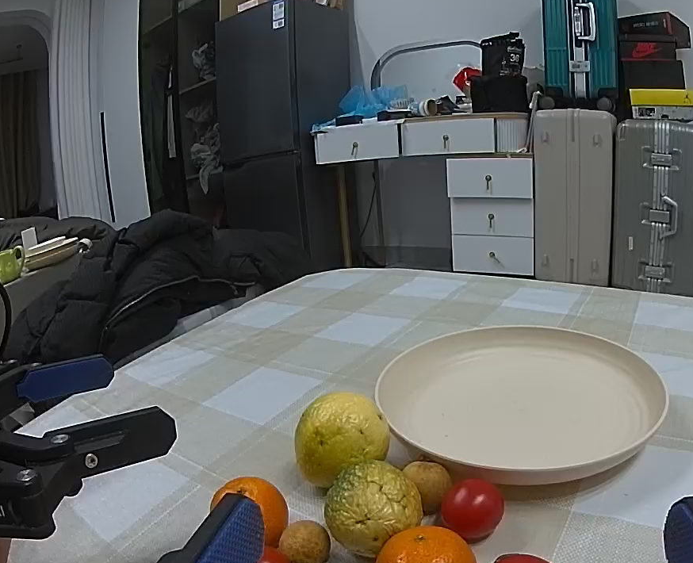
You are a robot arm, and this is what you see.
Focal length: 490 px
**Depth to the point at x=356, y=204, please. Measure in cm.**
Its depth is about 249.6 cm.

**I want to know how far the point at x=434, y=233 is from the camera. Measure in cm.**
244.3 cm or so.

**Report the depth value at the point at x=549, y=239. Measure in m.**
1.753 m or so.

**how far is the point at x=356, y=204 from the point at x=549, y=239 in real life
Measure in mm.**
Close to 1061 mm.

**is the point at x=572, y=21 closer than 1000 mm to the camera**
No

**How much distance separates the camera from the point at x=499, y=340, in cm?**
Around 39.2 cm.

